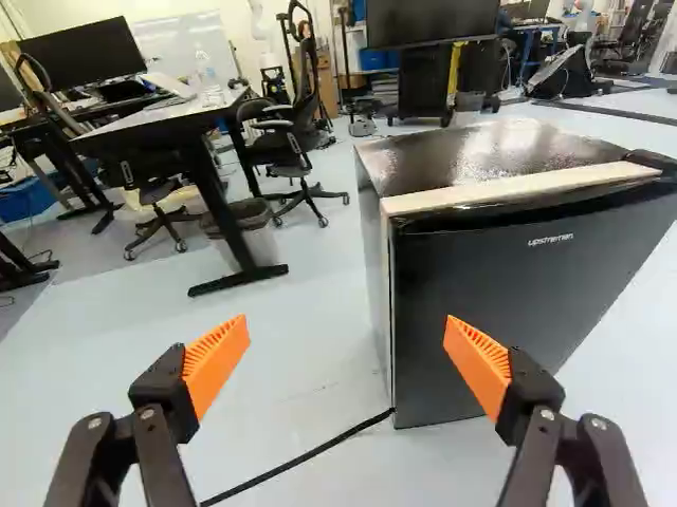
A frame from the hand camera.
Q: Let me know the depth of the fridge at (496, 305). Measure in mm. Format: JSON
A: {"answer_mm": 456}
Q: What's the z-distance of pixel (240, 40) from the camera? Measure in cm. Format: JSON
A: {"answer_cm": 345.2}
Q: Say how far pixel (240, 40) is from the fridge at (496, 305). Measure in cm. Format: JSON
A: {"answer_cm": 476.0}
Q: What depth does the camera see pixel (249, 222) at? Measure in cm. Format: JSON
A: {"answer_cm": 121.6}
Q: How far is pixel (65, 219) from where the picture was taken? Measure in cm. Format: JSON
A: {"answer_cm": 261.7}
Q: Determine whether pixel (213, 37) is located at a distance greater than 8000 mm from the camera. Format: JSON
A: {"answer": false}
